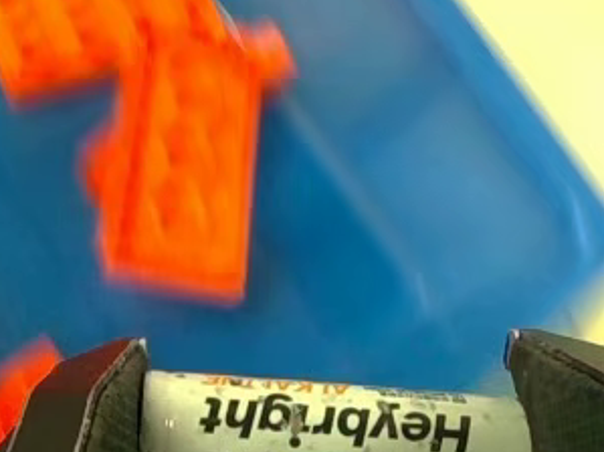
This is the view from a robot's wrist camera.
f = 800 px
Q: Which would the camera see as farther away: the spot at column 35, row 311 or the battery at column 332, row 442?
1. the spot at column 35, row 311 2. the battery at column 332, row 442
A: 1.
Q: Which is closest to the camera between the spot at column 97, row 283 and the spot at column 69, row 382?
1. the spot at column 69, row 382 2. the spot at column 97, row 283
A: 1.
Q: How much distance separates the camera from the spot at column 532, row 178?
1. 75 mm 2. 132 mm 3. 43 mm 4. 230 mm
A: 4.
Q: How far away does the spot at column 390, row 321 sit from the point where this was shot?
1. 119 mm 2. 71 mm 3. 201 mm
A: 3.
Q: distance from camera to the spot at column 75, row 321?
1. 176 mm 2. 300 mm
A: 1.
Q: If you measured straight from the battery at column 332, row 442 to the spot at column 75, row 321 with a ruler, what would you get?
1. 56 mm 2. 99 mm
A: 2.
